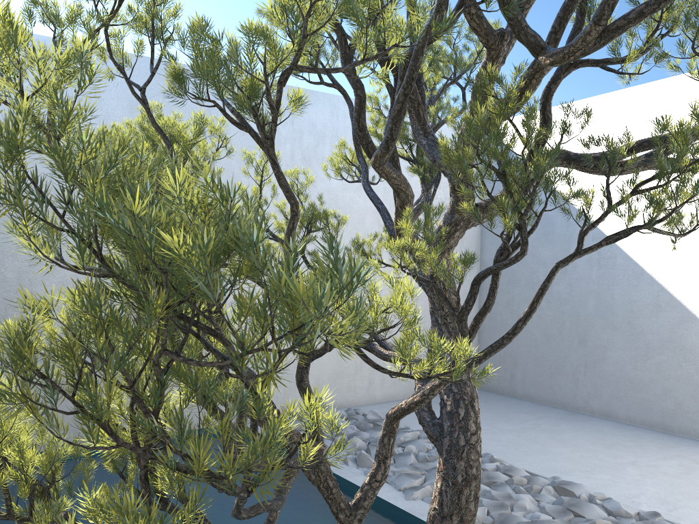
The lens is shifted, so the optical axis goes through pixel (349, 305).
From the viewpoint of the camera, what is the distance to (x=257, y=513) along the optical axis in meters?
1.01

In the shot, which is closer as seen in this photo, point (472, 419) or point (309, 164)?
point (472, 419)

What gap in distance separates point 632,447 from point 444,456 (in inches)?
112

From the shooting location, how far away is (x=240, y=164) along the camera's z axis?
476cm

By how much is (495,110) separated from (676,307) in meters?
3.78

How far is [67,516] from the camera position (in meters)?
1.46

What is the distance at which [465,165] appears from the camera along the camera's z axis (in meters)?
1.36

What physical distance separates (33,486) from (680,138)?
65.1 inches

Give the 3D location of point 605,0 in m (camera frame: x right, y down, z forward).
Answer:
(0.51, -0.61, 1.21)

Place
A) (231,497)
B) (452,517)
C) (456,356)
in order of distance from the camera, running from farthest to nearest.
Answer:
(231,497) > (452,517) > (456,356)

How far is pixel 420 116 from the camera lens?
1.99 meters

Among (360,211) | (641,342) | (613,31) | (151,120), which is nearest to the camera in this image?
(613,31)

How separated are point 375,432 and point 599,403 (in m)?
2.08

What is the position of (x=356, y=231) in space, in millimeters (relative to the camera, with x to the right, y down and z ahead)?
(64, -665, 5416)

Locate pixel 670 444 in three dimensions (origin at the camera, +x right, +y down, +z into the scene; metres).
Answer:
(2.35, 1.02, 4.42)

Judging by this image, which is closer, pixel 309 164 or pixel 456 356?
pixel 456 356

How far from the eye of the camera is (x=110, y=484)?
362 cm

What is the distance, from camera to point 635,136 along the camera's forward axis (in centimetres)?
488

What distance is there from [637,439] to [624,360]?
0.73 metres

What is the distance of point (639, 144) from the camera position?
65.2 inches

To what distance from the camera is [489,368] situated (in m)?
1.07

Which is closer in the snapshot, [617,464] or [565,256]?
[617,464]

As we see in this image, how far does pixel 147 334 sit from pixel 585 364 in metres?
5.28
